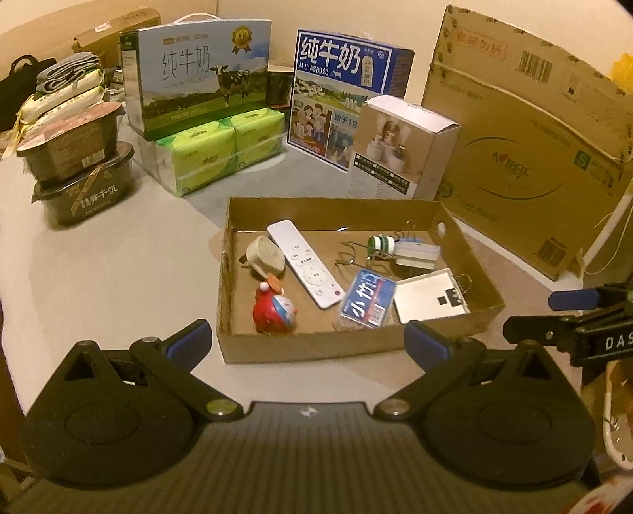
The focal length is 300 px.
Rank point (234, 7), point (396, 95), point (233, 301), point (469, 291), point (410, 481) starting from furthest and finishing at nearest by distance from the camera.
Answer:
1. point (234, 7)
2. point (396, 95)
3. point (469, 291)
4. point (233, 301)
5. point (410, 481)

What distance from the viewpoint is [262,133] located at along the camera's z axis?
540 millimetres

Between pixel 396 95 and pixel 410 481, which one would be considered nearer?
pixel 410 481

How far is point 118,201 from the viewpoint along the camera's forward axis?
454mm

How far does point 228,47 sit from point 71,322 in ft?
1.657

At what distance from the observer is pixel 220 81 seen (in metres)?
0.460

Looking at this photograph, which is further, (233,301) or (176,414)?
(233,301)

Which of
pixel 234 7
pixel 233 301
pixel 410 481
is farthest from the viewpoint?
pixel 234 7

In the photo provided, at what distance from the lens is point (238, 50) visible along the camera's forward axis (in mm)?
443

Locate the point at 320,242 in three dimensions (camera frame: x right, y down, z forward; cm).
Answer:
(1.8, -1.2, 43.3)

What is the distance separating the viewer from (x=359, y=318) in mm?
309

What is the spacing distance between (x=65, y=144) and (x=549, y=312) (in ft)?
2.746

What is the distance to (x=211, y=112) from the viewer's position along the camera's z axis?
0.489m

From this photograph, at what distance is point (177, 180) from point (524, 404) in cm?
50.7

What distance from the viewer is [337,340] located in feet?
0.883

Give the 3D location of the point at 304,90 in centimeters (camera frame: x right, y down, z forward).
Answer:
(-1.0, -33.8, 55.8)

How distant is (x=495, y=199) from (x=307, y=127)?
0.416 m

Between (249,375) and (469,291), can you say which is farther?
(469,291)

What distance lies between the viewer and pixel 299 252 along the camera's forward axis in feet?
1.284

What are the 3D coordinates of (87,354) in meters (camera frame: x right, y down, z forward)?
(-0.070, 0.033, 0.070)

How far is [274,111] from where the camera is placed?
566 mm

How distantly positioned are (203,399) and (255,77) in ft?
1.950

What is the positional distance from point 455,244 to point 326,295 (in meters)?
0.217
